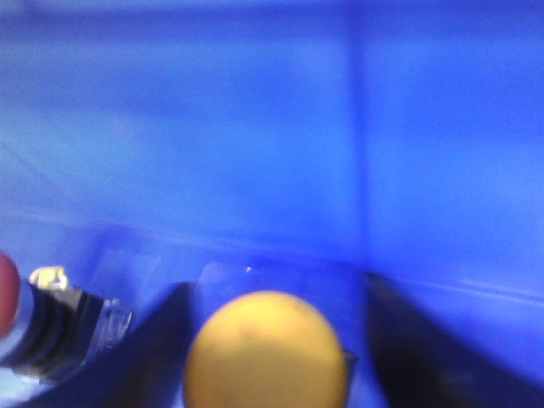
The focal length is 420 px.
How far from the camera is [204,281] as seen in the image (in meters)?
0.201

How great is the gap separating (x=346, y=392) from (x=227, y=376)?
0.026 metres

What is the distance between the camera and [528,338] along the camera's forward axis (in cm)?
16.1

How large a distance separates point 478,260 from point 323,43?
10.6 cm

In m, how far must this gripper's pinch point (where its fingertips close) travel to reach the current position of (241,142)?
0.049

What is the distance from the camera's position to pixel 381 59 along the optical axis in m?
0.087

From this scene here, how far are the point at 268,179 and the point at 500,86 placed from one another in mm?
73

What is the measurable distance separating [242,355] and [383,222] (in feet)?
0.237

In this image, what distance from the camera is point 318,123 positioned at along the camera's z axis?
0.108m

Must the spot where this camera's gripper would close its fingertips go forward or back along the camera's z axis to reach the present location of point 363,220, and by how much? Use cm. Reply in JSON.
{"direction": "forward", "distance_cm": 3.0}

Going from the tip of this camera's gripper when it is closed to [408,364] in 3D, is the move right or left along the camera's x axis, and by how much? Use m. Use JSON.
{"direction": "right", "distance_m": 0.027}

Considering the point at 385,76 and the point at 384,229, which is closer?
the point at 385,76

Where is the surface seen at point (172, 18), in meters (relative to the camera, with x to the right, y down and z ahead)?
(-0.021, -0.038, 0.091)

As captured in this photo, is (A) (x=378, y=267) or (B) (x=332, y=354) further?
(A) (x=378, y=267)

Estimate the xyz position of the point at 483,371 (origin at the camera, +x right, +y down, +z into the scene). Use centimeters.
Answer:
(3.5, 2.9, 6.9)

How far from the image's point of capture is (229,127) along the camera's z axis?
11.9cm

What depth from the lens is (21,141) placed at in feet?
0.531

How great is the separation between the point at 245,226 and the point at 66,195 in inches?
3.55

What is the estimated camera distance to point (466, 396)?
0.216 ft

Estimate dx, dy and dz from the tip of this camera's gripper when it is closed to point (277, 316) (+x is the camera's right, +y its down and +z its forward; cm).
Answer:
(-0.1, -0.3, -1.7)

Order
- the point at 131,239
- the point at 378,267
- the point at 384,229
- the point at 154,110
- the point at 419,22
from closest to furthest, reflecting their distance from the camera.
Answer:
the point at 419,22 → the point at 154,110 → the point at 384,229 → the point at 378,267 → the point at 131,239

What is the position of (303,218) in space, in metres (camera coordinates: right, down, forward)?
(0.013, 0.009, 0.157)

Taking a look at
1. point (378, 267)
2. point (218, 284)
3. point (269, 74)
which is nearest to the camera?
point (269, 74)

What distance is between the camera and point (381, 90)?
3.69 inches

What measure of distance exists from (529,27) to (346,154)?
52mm

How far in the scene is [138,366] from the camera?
0.084 m

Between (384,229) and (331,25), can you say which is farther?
(384,229)
